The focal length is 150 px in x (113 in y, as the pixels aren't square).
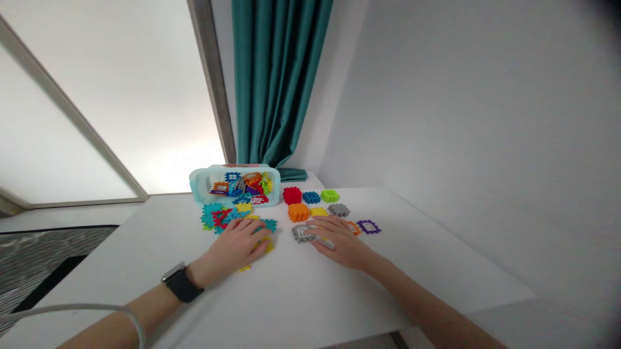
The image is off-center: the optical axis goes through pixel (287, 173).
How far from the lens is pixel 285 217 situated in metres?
0.46

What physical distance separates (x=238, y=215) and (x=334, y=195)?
0.33 m

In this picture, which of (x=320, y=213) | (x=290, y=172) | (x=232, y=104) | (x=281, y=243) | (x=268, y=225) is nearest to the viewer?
(x=281, y=243)

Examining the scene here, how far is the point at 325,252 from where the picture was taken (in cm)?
30.8

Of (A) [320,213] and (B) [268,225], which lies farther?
(A) [320,213]

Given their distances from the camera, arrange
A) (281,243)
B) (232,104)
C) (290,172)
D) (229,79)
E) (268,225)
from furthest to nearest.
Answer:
(290,172) → (232,104) → (229,79) → (268,225) → (281,243)

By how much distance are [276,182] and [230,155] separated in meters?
0.77

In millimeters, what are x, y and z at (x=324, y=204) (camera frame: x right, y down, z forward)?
(128, 141, 520)

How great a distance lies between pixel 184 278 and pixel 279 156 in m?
0.97

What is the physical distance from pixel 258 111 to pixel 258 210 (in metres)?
0.64

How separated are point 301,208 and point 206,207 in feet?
0.93

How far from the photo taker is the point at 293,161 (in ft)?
4.30

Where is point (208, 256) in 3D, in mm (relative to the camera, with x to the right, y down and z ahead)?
(-141, 197, 270)

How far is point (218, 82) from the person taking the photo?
75.8cm

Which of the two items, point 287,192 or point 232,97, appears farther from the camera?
point 232,97

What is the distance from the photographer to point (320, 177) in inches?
48.00

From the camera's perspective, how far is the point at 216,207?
458 millimetres

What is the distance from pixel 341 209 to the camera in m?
0.47

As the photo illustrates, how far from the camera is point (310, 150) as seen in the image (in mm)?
1176

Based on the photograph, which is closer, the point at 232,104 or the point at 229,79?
the point at 229,79

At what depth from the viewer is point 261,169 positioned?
1.495 feet

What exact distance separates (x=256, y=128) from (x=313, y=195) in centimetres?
58.0

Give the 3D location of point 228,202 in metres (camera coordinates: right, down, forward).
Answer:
(-0.189, 0.121, 0.486)
